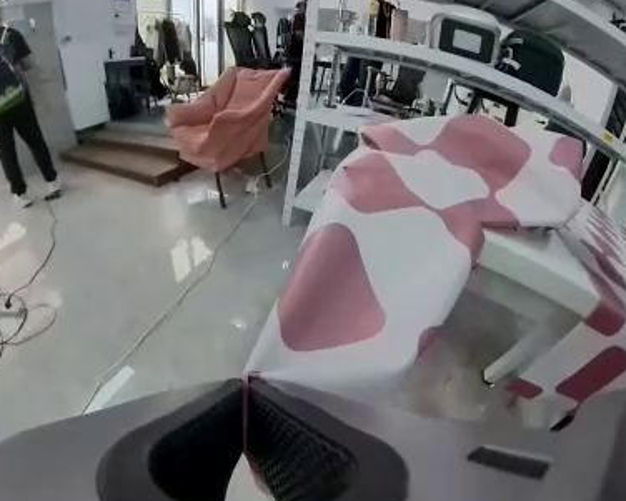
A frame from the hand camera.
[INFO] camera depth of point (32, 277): 0.78 metres.
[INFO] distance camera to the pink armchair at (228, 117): 1.28 metres.
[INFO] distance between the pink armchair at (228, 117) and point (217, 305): 1.06 metres.
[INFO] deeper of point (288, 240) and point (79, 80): Point (79, 80).
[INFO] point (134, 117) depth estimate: 2.52 metres.
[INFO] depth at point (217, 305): 0.98 metres.
